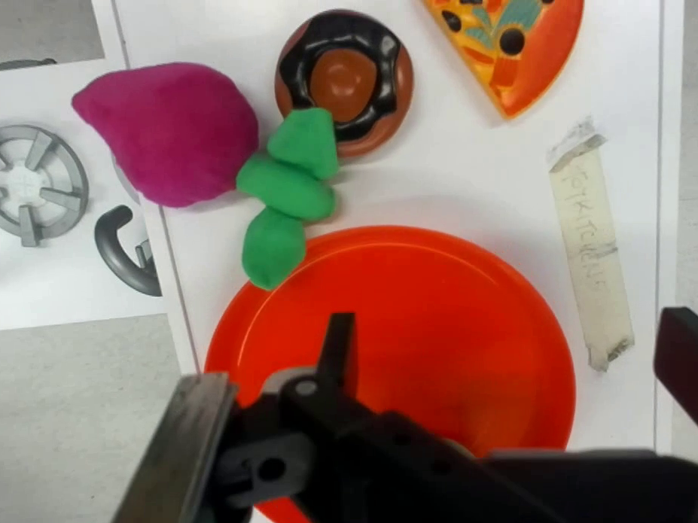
Prompt: How broad is the magenta-pink plush (centimetres)? Leave out the unit.
Response: 6

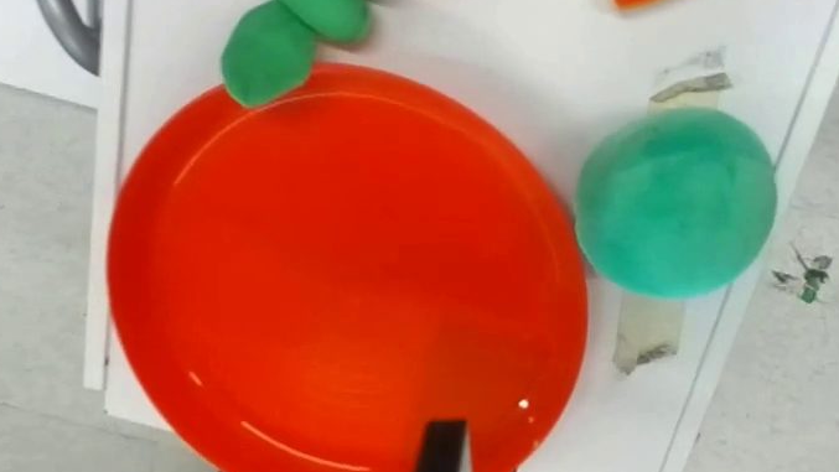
Prompt: How broad is the smooth teal-green ball (centimetres)? Leave out the unit.
Response: 6

